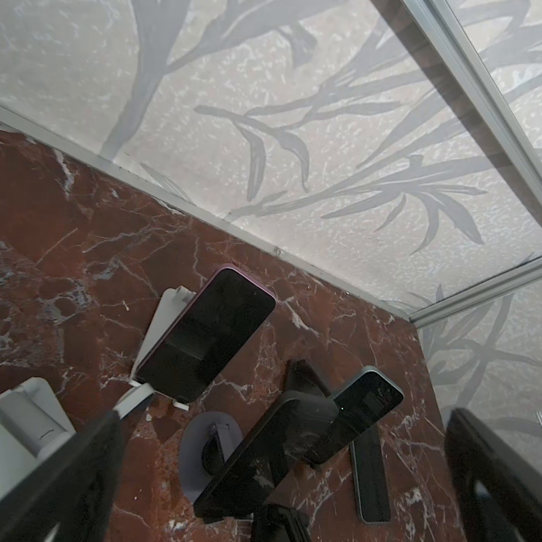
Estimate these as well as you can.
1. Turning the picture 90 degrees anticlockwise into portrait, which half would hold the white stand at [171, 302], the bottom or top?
bottom
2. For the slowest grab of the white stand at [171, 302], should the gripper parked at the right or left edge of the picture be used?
right
